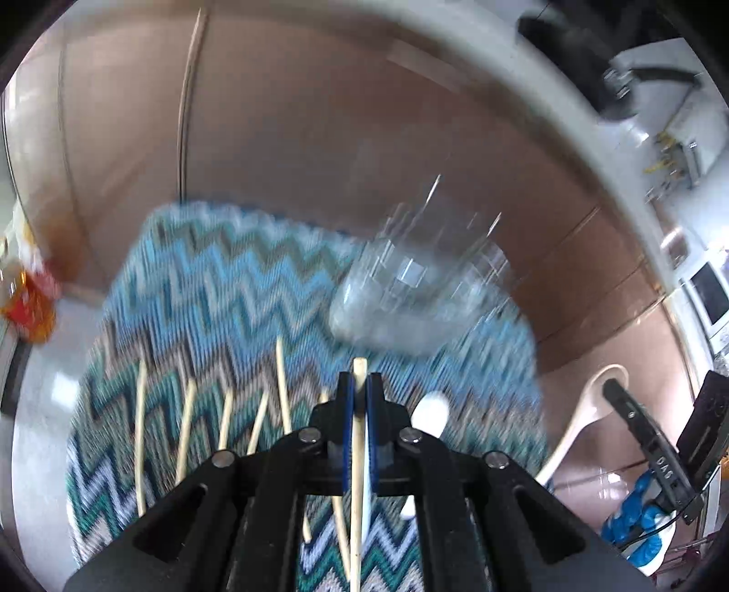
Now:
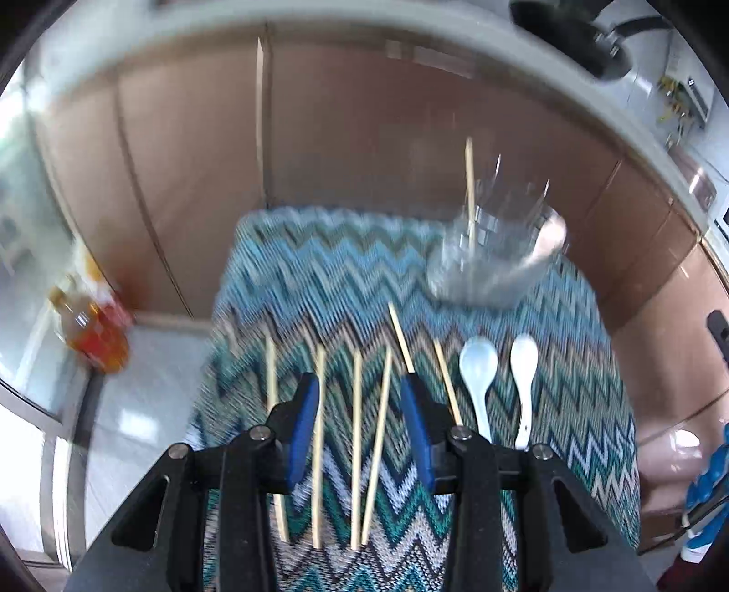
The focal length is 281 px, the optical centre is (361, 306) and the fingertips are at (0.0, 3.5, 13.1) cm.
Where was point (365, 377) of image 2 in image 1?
[235, 422]
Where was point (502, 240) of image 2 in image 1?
[426, 278]
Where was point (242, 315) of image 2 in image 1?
[119, 331]
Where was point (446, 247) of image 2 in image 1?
[351, 282]
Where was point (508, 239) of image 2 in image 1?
[437, 275]
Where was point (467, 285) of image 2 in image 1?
[371, 329]
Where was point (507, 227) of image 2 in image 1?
[439, 260]
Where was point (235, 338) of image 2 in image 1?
[111, 356]
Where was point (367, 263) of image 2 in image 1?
[266, 284]
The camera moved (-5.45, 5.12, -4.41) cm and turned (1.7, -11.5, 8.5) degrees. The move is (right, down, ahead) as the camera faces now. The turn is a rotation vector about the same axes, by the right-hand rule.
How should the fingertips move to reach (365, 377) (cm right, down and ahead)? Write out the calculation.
Match in image 1: (235, 422)
Lens distortion: too large to triangulate
Depth: about 27.1 cm
Right of the camera: about 0.5 cm
Down from the camera: about 7.0 cm
From the fingertips = (right, down, depth) - fingertips = (0.5, 7.0, 27.1) - (0.0, 3.5, 13.1) = (0.5, 3.5, 14.0) cm
If I closed now, would that point be between the fingertips? no
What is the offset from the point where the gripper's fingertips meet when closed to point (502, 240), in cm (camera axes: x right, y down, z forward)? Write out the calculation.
Match in image 1: (426, 278)
Lens distortion: too large to triangulate
Depth: about 26.8 cm
Right of the camera: about 15.2 cm
Down from the camera: about -7.1 cm
From the fingertips = (right, down, depth) - fingertips = (15.2, -7.1, 26.8) - (0.0, 3.5, 13.1) = (15.2, -10.6, 13.7) cm
If I closed now, would that point be between the fingertips? no
